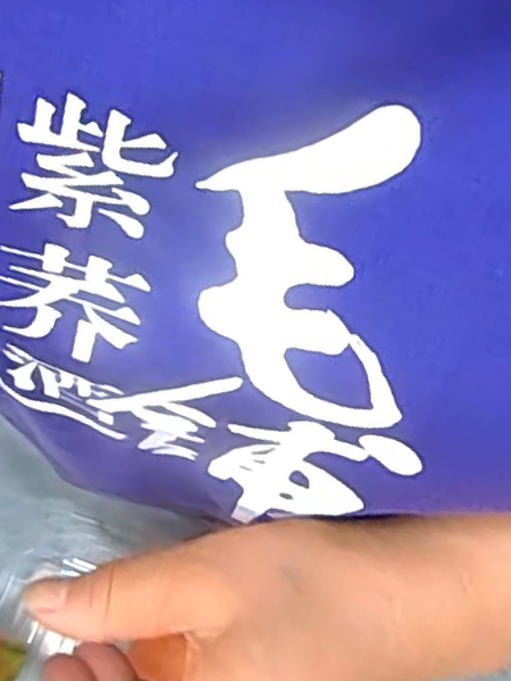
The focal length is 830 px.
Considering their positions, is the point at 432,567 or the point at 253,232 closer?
the point at 253,232

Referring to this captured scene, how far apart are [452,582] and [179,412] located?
0.310 ft

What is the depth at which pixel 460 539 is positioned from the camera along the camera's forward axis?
23.8 centimetres

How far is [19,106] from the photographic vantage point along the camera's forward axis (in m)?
0.149

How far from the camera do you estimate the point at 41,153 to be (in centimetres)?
15.4

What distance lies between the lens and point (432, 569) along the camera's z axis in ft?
0.767

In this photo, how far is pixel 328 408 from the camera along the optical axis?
18.2 centimetres

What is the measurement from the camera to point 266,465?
0.735 ft

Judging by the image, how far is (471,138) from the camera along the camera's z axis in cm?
14.7

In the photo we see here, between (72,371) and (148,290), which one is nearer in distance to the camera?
(148,290)

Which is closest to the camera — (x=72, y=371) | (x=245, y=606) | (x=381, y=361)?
(x=381, y=361)

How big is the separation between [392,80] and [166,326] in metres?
0.070

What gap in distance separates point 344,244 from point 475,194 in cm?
2.5

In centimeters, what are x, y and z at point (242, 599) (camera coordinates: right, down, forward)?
(-0.3, 7.1, 22.2)

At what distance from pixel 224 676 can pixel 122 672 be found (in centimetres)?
8.4

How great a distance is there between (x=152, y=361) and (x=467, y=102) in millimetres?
85

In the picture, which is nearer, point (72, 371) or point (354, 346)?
point (354, 346)

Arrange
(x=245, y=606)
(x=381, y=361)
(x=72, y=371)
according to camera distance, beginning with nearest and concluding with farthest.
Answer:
1. (x=381, y=361)
2. (x=72, y=371)
3. (x=245, y=606)

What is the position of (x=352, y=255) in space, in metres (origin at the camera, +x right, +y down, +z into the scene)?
(0.018, -0.016, 0.164)

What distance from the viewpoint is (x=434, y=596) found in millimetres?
232

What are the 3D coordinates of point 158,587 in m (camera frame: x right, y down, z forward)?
(-0.028, 0.071, 0.231)

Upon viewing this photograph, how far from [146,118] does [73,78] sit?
0.046 feet

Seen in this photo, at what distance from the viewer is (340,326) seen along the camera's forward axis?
0.561 feet
